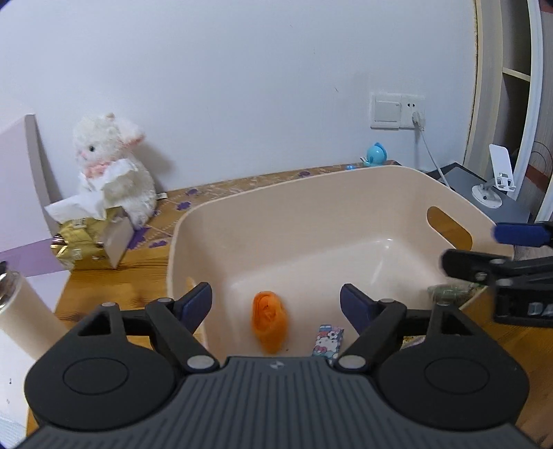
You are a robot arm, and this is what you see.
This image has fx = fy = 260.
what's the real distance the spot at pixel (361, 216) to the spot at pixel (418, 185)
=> Approximately 8.7cm
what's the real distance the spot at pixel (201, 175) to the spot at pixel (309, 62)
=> Approximately 33.9cm
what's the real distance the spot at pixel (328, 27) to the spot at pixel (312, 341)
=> Approximately 55.3cm
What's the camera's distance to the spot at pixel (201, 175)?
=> Approximately 54.9cm
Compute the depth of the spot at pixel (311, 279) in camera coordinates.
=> Approximately 31.6cm
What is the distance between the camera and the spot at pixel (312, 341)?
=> Approximately 24.6cm
